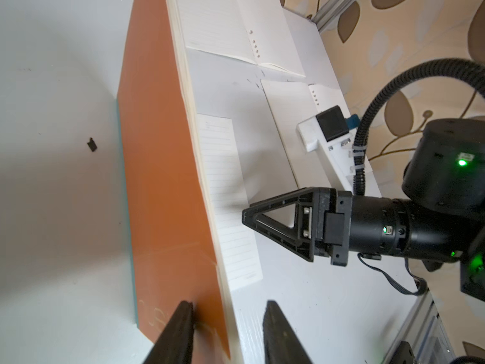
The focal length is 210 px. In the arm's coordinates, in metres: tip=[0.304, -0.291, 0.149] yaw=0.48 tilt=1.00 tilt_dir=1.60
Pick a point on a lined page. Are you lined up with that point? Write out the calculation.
Lined page: pixel (216, 134)
Going straight down, the gripper lands at: (149, 297)
Gap right in the picture ~ 0.062 m
Gap up in the picture ~ 0.188 m
Picture right, in the arm's axes = (cos(yaw), sin(yaw)) = (cos(0.48), sin(0.48)) = (0.887, 0.462)
Picture up, in the arm's axes = (-sin(yaw), cos(yaw)) = (-0.462, 0.887)
Move = gap right * picture right + gap up * picture up = 0.062 * (0.887, 0.462) + 0.188 * (-0.462, 0.887) = (-0.032, 0.195) m
Target = tip + move = (0.304, -0.291) + (-0.032, 0.195) = (0.272, -0.096) m
Length of the move = sqrt((-0.032)**2 + 0.195**2) = 0.198 m
Lined up (within 0.02 m)? 0.198 >= 0.02, so no
